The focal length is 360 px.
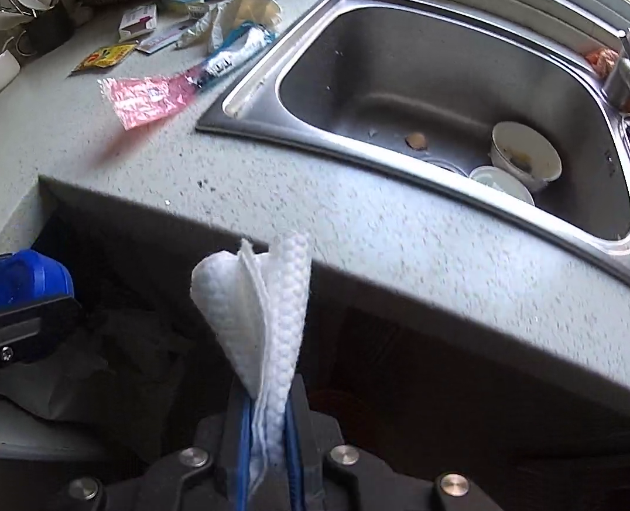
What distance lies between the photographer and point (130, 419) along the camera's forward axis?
0.690 metres

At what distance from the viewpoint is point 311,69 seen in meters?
0.387

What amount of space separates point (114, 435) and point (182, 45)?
811mm

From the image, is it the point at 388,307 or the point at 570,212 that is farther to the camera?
the point at 570,212

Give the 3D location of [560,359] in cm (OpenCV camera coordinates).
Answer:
(15.9, 5.9, 18.1)

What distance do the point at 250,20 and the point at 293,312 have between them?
0.371m

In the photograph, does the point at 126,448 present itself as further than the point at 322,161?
Yes

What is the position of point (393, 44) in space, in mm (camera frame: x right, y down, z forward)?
(130, -326, 473)

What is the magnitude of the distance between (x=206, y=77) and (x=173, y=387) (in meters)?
0.703

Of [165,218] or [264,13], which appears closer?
[165,218]

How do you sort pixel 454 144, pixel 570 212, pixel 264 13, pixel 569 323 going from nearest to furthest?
pixel 569 323
pixel 264 13
pixel 570 212
pixel 454 144

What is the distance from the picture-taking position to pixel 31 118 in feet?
1.065

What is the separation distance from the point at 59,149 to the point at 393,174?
31.7cm

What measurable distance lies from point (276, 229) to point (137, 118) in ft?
0.525

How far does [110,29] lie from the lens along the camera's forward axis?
43.7 cm

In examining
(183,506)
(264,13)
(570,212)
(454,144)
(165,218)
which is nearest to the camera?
(183,506)

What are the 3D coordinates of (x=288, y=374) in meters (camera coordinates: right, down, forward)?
(-0.007, 0.034, 0.098)

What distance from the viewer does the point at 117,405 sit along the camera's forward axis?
2.236ft

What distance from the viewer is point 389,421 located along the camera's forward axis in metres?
0.799

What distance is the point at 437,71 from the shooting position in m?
0.485

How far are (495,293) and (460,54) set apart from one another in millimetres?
425

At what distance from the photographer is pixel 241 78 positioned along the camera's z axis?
1.015ft

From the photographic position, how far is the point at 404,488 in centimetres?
6.8
